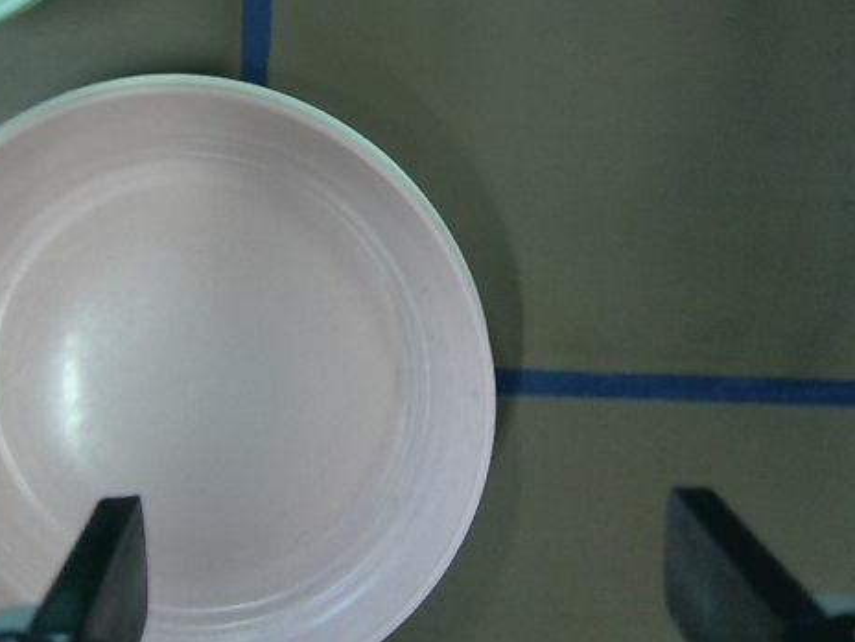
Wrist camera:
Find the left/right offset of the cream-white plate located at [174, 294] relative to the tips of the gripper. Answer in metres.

0.069 left

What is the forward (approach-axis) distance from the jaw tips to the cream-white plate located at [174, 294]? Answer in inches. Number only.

5.5

